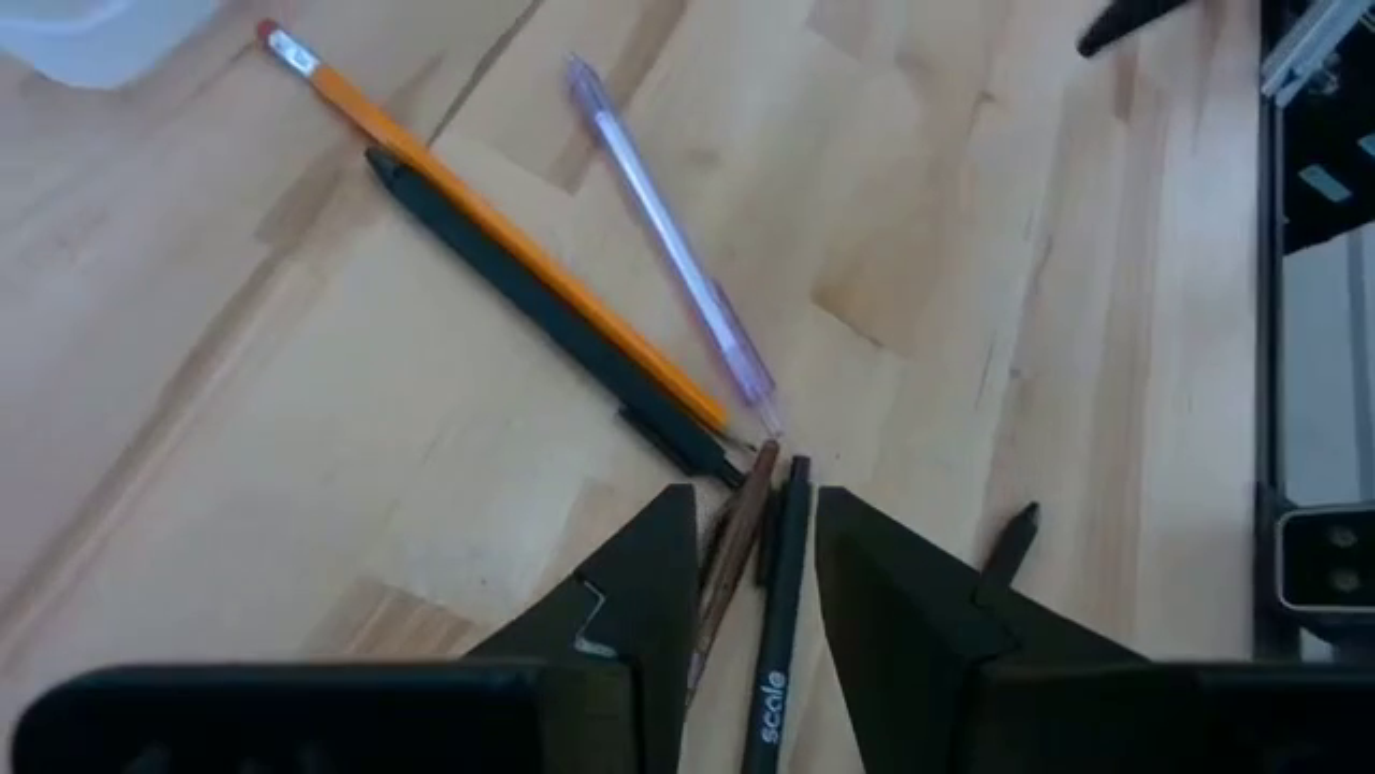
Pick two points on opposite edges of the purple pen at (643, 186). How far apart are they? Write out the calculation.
Physical size ~ 15.3 cm
Endpoints: (570, 56), (781, 429)
Size in pixels = sqrt((781 - 570)**2 + (429 - 56)**2) = 429 px
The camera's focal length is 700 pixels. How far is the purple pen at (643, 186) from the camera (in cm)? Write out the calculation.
Depth = focal length * physical size / size in pixels = 700 * 15.3 / 429 = 25.0 cm
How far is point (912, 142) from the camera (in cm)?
30.3
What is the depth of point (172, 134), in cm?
19.1
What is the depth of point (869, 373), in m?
0.262
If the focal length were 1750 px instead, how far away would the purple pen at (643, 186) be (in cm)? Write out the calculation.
Depth = focal length * physical size / size in pixels = 1750 * 15.3 / 429 = 62.4 cm
